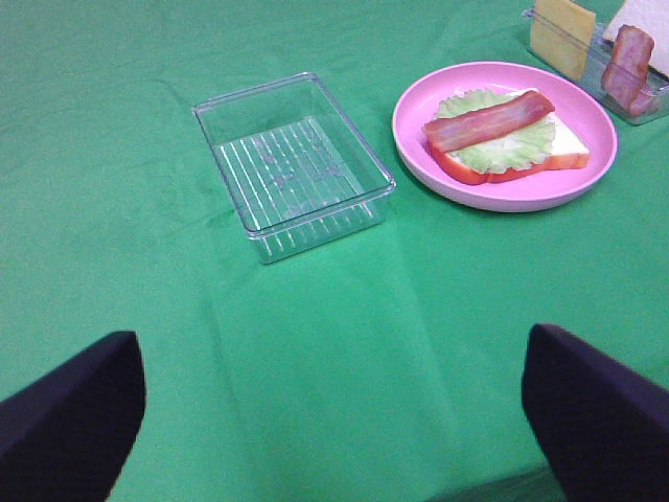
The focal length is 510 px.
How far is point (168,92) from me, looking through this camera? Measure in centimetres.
61.4 cm
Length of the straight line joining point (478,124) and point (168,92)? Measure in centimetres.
35.8 cm
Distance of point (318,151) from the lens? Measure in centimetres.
53.4 cm
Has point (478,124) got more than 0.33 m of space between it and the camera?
yes
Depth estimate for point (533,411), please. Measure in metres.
0.117 m
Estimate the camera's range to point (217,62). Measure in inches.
25.7 in
